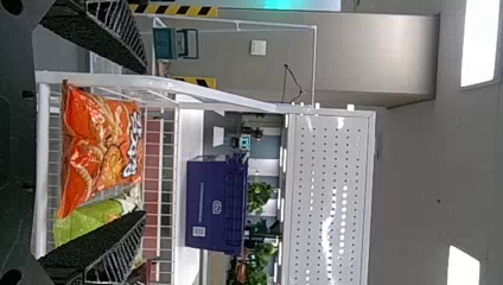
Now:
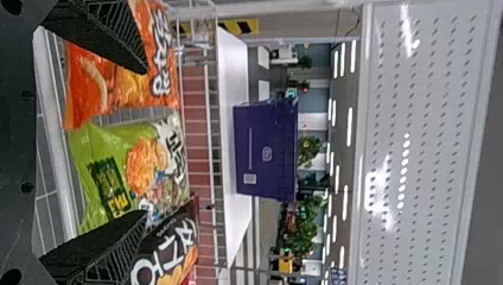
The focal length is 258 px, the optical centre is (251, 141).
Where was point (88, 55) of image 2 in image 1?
[82, 162]
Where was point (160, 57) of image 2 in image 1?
[132, 149]
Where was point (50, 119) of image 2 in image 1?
[40, 209]
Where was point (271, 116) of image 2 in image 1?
[222, 172]
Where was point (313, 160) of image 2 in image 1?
[264, 207]
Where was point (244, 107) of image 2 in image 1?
[198, 162]
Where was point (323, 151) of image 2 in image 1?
[274, 197]
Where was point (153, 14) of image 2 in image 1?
[130, 118]
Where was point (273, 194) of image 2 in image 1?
[221, 247]
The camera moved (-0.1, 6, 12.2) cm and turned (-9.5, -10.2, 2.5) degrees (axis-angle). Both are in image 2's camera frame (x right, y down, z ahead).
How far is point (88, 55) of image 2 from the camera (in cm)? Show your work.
In image 1: (82, 162)
Lens distortion: small
With the camera's turn undone = (82, 162) rotated by (9.5, 10.2, -2.5) degrees = (142, 125)
Shift in y = 125 - 55 = 70 px
Pixels from centre = 125 - 141 = -16 px
Depth = (focal length · move down - pixels from centre · move ahead) / shift = (258 · 6 - (-16) · 12.2) / 70 = (1548 - (-195.2)) / 70 = 1743.2 / 70 = 24.9 cm
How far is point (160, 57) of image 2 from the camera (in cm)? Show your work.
In image 1: (132, 149)
Lens distortion: small
With the camera's turn undone = (132, 149) rotated by (9.5, 10.2, -2.5) degrees = (183, 111)
Shift in y = 111 - 57 = 54 px
Pixels from centre = 111 - 141 = -30 px
Depth = (focal length · move down - pixels from centre · move ahead) / shift = (258 · 6 - (-30) · 12.2) / 54 = (1548 - (-366)) / 54 = 1914 / 54 = 35.4 cm
